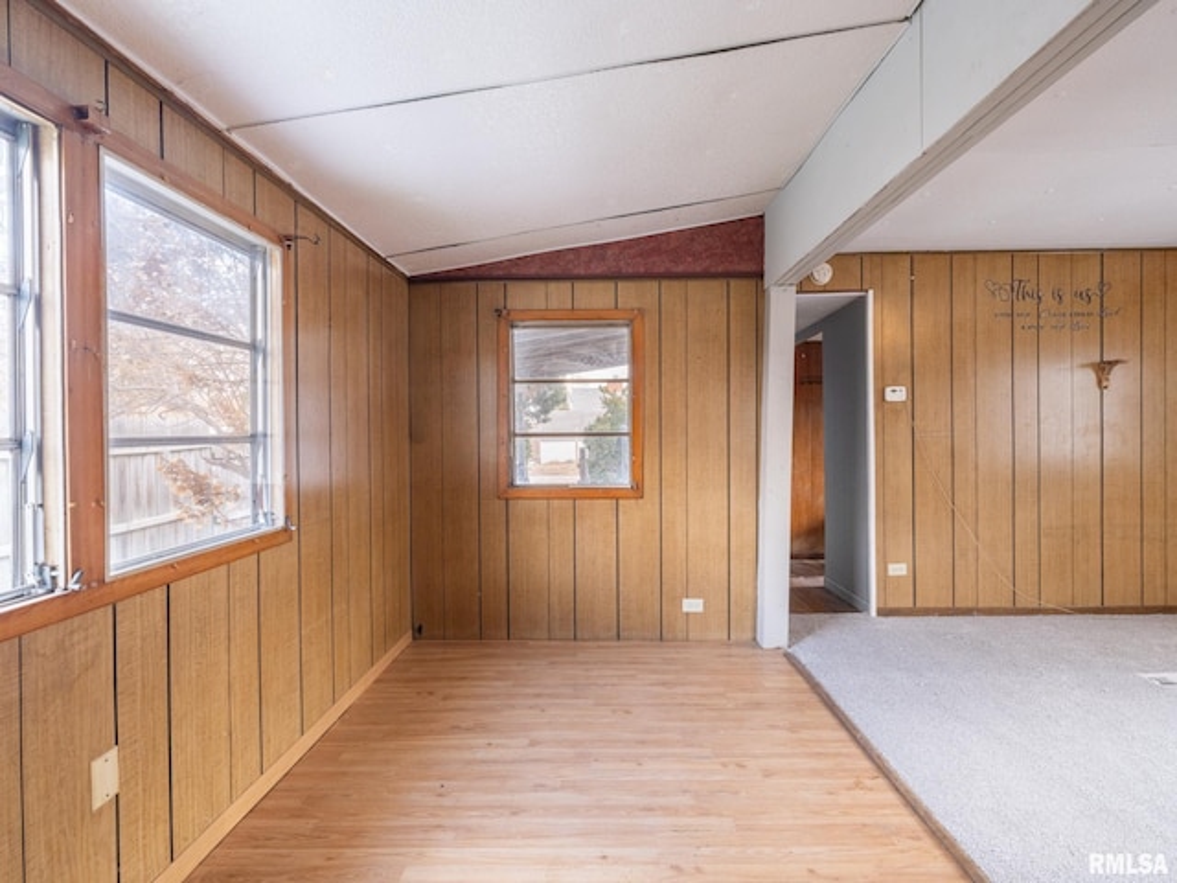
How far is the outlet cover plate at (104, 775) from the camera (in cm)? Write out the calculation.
Opposite edges: (117, 746), (93, 811)
True span ≈ 17.5 cm
Span in pixels = √((117 − 93)² + (811 − 746)²) = 69 px
Focal length ≈ 550 px
Depth = focal length × true span / span in pixels = 550 × 17.5 / 69 = 139.5 cm
